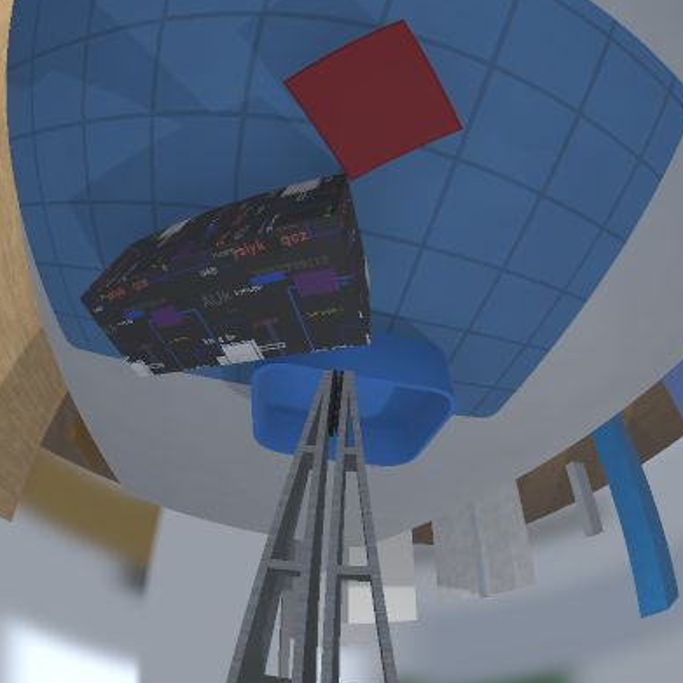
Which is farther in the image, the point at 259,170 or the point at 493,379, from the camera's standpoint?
the point at 493,379

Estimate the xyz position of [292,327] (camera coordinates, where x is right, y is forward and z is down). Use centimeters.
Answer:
(-2.2, 14.4, -0.6)

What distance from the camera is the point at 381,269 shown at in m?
0.189

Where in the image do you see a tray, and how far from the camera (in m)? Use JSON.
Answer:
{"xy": [381, 407], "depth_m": 0.281}

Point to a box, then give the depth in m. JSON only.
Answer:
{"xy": [240, 283], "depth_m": 0.128}

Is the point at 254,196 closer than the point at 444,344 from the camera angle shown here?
Yes

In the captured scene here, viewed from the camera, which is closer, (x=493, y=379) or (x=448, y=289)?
(x=448, y=289)

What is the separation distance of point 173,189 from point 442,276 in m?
0.169

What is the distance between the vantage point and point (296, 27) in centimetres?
9.7

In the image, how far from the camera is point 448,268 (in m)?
0.184

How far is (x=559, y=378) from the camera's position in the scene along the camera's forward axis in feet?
0.814

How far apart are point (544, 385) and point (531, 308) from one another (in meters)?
0.101

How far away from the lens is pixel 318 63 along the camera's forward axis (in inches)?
3.15

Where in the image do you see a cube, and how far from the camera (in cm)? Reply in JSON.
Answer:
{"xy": [374, 100], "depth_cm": 8.8}

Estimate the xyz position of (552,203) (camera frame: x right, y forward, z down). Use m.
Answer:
(0.118, 0.145, -0.081)

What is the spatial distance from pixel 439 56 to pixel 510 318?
17.3 cm

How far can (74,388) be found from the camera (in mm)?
310

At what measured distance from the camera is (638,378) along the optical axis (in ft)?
0.799

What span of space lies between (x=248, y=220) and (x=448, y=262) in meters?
0.116

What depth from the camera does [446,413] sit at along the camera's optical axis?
220 mm
